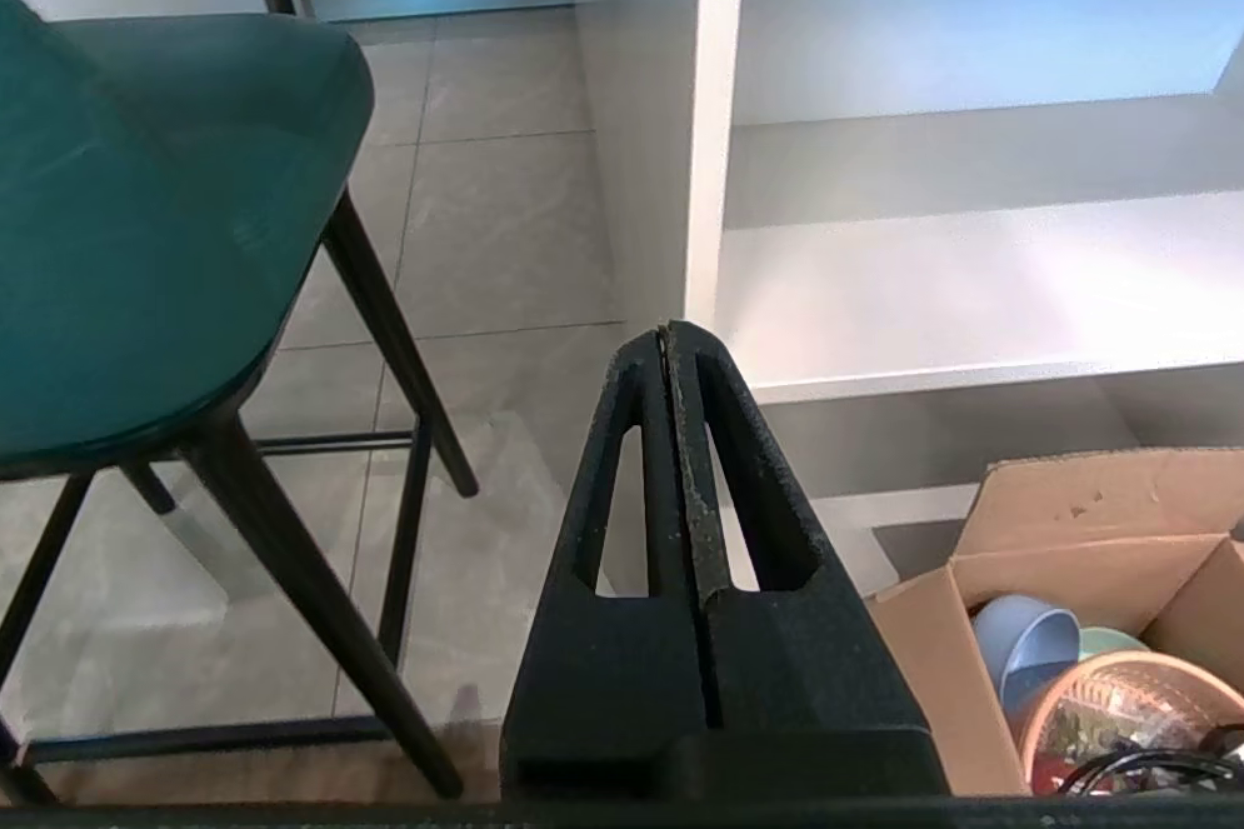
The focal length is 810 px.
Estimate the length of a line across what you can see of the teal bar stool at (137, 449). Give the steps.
Real span ≈ 60.7 cm
Edges: (137, 19), (137, 754)
Apparent span = 754 - 19 = 735 px
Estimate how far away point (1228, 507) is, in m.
0.645
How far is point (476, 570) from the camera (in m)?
0.948
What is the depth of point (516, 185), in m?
1.511
